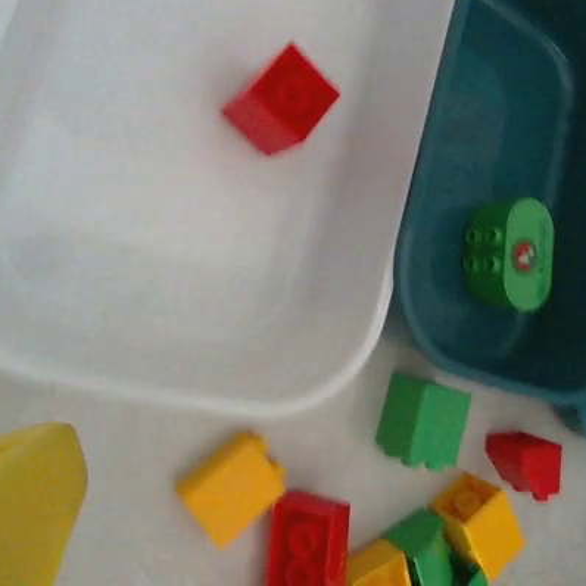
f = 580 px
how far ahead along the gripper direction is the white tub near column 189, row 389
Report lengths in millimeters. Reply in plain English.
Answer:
The gripper's remaining advance to be level with the white tub near column 189, row 389 is 91 mm.
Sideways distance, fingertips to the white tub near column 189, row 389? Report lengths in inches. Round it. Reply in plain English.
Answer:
The arm's lateral step to align the jaws with the white tub near column 189, row 389 is 2 in left.
